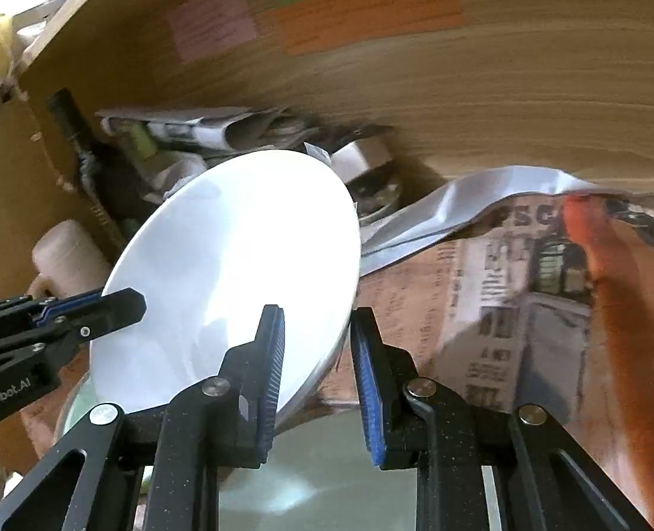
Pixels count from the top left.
**Question:** When you look at this photo, can you tell me which of the two, the point near (531, 298) or the spot at (249, 238), is positioned farther away from the camera that took it?
**Answer:** point near (531, 298)

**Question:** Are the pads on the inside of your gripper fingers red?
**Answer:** No, the ridged pads are blue.

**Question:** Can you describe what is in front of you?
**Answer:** A tilted white dish is in front of my black gripper fingers, with a pale green dish below it. Crumpled printed newspaper lies to the right, and a dark bottle and other clutter sit behind, against a wooden surface. Part of another black gripper reaches in from the left.

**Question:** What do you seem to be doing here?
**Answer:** Handling a white dish

**Question:** Report the depth value at the pale green plate near (353, 506). I need it in centimeters. Just the number.
**Answer:** 19.8

